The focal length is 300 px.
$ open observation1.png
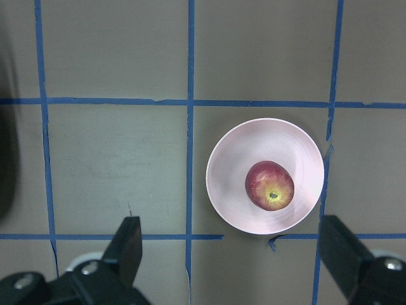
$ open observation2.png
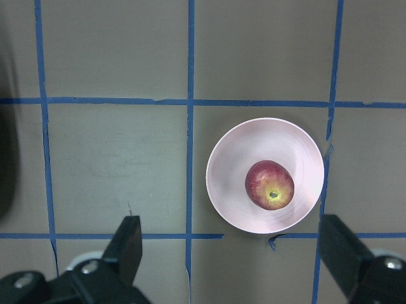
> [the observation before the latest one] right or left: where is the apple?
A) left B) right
B)
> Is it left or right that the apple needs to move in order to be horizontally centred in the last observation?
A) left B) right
A)
